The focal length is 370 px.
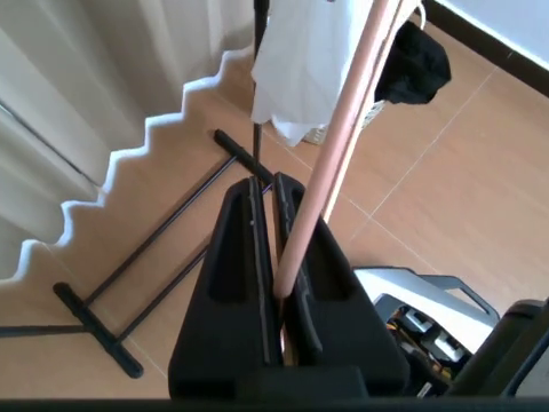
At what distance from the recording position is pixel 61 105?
2.897ft

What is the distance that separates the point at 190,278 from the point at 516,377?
98.7 centimetres

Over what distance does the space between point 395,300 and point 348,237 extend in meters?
0.32

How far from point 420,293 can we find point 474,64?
1.03 m

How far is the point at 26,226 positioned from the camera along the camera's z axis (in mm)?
1060

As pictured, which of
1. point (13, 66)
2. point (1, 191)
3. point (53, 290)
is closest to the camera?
point (13, 66)

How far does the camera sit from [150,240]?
3.982 feet

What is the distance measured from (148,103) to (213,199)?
15.20 inches

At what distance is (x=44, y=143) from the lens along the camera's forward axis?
89.7 centimetres

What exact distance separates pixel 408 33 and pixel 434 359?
891 mm

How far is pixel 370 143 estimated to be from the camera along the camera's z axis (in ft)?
4.61

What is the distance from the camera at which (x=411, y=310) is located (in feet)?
3.42

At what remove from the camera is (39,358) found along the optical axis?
3.578ft

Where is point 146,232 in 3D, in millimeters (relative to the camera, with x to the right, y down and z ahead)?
(-436, 92, 1232)

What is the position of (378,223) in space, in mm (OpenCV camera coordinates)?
(348, 61, 1306)

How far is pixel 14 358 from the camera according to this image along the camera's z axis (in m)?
1.08

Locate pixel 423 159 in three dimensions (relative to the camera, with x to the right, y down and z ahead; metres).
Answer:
(0.531, -0.166, 1.392)

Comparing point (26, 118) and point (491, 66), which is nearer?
point (26, 118)

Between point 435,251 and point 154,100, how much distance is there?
3.464 feet

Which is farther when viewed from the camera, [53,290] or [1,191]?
[53,290]

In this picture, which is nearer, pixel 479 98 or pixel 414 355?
pixel 414 355

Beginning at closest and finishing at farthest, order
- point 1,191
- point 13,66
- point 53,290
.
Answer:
point 13,66
point 1,191
point 53,290

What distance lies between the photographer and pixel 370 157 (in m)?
1.39
